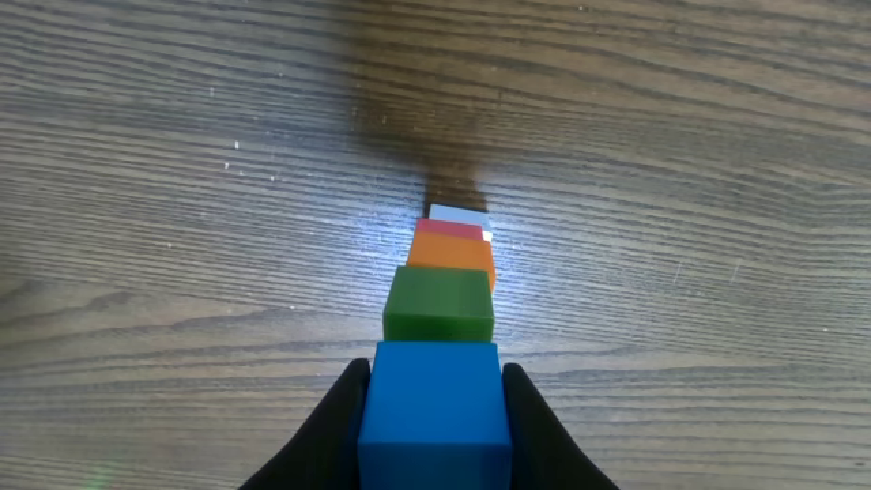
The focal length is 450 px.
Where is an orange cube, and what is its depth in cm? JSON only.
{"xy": [452, 255], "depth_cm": 13.5}
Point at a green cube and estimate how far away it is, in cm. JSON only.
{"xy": [438, 306], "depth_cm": 10.5}
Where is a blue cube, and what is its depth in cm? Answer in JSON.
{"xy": [436, 395], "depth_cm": 7.9}
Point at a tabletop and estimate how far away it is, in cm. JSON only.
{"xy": [162, 204], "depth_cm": 20.4}
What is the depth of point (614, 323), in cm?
21.8
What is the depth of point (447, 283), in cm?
11.6
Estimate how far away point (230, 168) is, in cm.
19.7
